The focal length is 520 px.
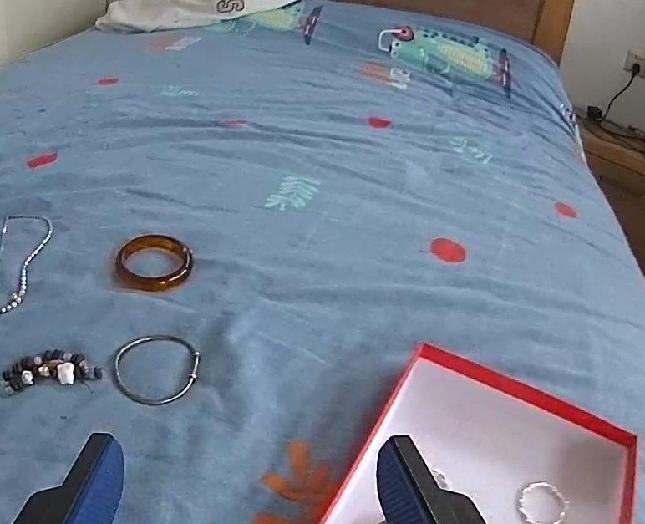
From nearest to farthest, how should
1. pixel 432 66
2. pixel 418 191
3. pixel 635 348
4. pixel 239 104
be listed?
pixel 635 348
pixel 418 191
pixel 239 104
pixel 432 66

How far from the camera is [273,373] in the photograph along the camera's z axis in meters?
0.396

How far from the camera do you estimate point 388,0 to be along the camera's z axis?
164.0cm

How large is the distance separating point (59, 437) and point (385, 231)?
41.8cm

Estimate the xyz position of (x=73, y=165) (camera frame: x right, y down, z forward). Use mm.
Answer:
(-325, -134, 620)

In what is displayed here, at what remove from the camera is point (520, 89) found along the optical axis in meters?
1.260

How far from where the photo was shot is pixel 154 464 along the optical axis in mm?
311

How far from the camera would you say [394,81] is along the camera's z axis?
1.144 meters

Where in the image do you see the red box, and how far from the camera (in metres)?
(414, 364), 0.398 metres

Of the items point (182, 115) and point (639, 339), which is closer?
point (639, 339)

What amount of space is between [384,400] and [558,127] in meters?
1.078

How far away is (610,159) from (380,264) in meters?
1.271

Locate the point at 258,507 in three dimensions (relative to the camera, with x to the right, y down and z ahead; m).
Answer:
(-0.038, 0.157, 0.303)

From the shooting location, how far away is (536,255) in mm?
621

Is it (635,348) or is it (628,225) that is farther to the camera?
(628,225)

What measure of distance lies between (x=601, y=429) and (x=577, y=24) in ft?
5.585

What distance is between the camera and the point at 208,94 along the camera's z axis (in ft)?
3.002

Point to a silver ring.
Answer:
(544, 506)

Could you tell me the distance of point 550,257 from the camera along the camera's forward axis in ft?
2.041
